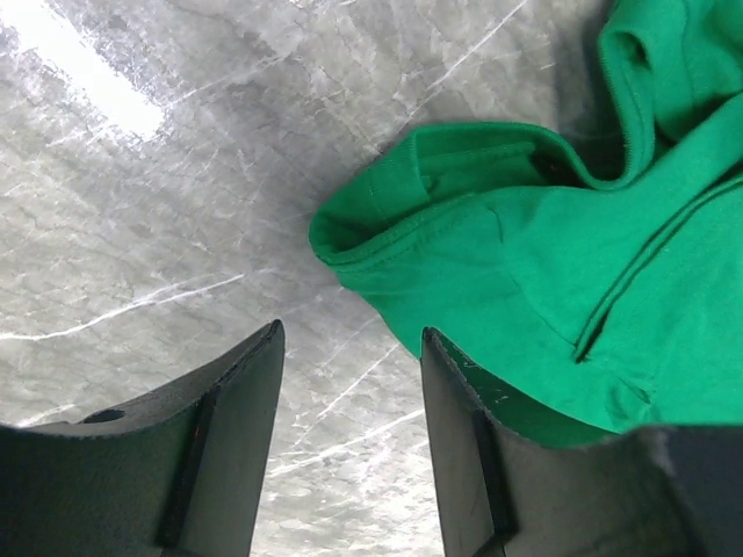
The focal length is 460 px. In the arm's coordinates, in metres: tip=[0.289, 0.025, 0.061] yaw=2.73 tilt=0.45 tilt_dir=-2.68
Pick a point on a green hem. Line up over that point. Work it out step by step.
Green hem: at (581, 255)
Where the gripper would land: (320, 261)
Offset right in the image ≈ 0.115 m
Offset up in the image ≈ -0.002 m
Image right, in the arm's axes = (cos(yaw), sin(yaw)) = (cos(2.73), sin(2.73)) = (-0.916, 0.400)
Image up, in the arm's axes = (-sin(yaw), cos(yaw)) = (-0.400, -0.916)
Move = offset right · image right + offset up · image up = 0.115 · (-0.916, 0.400) + (-0.002) · (-0.400, -0.916) = (-0.105, 0.048) m
Target = tip + move = (0.289, 0.025) + (-0.105, 0.048) = (0.184, 0.073) m
Distance to move = √((-0.105)² + 0.048²) = 0.115 m
Lined up before moving (within 0.02 m)? 0.115 ≥ 0.02, so no
